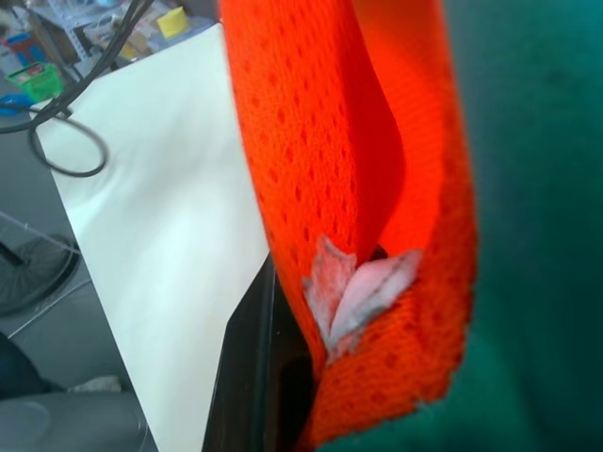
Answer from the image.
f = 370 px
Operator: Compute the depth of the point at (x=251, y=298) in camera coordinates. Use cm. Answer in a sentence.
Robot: From where the picture was taken, the point at (x=251, y=298) is about 6.4 centimeters away.
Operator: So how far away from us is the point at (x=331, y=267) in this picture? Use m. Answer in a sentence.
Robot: The distance from the camera to the point at (x=331, y=267) is 0.063 meters.
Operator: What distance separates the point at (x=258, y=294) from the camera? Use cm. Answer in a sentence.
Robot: Along the camera's viewing axis, the point at (x=258, y=294) is 6.3 centimeters out.
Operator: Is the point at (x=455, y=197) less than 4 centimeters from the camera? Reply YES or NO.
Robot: NO
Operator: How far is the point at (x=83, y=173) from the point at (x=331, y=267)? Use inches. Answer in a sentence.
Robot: The actual distance between the point at (x=83, y=173) and the point at (x=331, y=267) is close to 17.8 inches.
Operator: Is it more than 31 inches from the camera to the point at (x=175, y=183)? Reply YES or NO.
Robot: NO
